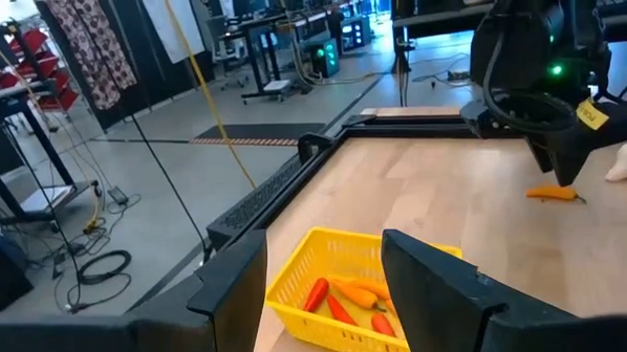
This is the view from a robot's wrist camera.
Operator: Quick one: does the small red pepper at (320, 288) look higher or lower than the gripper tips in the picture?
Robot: lower
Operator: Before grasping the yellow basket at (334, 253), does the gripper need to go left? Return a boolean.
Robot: false
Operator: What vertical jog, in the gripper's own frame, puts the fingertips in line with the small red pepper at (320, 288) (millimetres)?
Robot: down 158
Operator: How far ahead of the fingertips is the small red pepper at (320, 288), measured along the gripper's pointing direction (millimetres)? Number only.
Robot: 198
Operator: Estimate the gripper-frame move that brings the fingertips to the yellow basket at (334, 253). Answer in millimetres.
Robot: right 33, down 132, forward 226
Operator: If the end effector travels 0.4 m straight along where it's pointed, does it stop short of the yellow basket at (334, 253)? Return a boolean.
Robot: false
